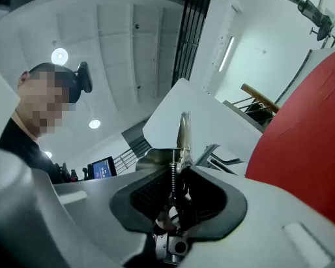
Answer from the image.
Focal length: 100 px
(1) How far off is the spring at 173,179 from whoever took this picture (metres)?
Solution: 0.11
(2) how far behind the surface at 250,169, depth-wise, is the surface at 263,79 (metres)?
Solution: 1.52
(3) Tell me if the surface at 226,80 is farther away than the surface at 261,104. Yes or no?
Solution: yes
(4) Would you say the surface at 234,48 sits under 1.3 meters away from the camera? Yes or no?
Solution: no
